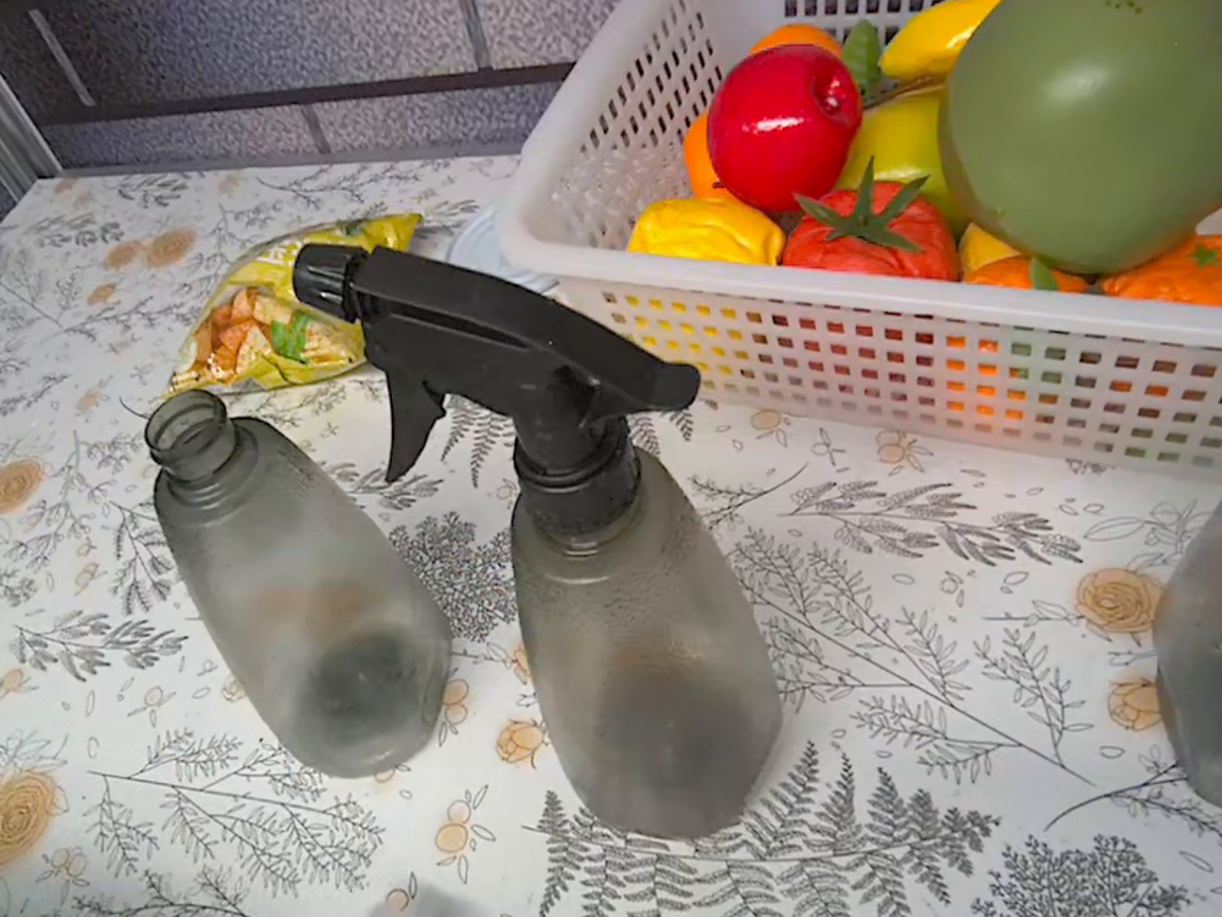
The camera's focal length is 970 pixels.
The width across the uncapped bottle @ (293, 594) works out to 0.07 m.
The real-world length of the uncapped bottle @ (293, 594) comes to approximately 0.16 m.
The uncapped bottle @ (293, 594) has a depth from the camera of 0.33 m.
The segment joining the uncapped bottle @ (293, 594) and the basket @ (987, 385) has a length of 0.26 m.
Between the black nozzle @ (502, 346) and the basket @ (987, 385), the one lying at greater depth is the basket.
